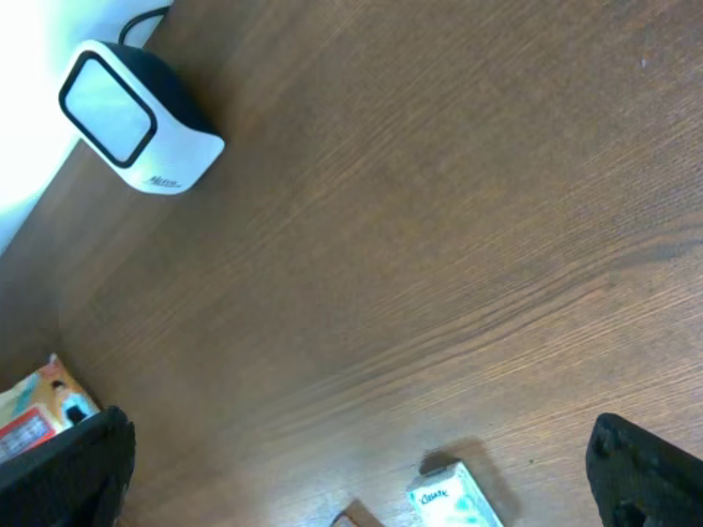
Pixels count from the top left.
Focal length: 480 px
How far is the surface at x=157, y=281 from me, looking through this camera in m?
It's roughly 0.541 m from the lens.
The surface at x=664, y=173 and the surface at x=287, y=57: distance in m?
It's about 0.302 m.
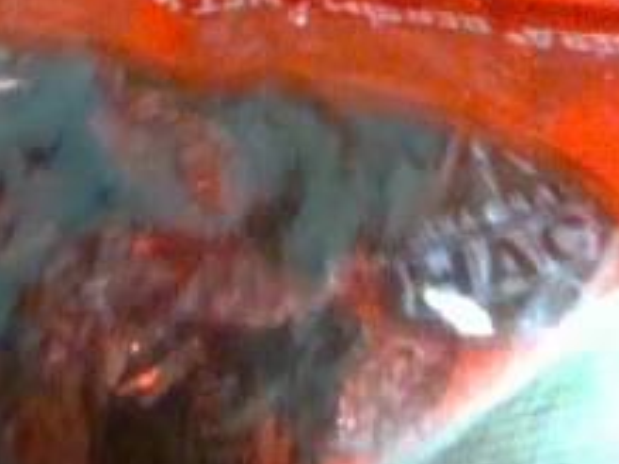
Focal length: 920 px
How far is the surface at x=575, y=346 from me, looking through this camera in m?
It's roughly 0.127 m from the lens.
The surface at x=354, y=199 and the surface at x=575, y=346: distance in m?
It's about 0.047 m.
